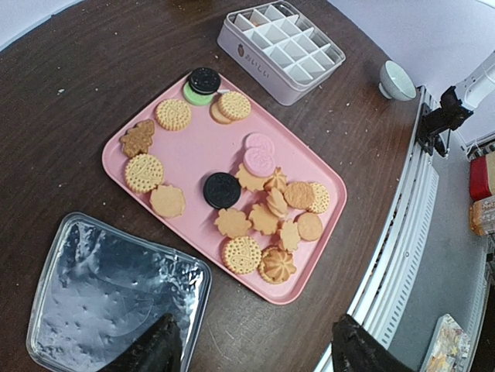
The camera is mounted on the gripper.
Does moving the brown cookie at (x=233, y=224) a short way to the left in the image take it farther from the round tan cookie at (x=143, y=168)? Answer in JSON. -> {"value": "no"}
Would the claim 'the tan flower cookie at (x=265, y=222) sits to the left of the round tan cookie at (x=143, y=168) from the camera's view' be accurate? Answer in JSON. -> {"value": "no"}
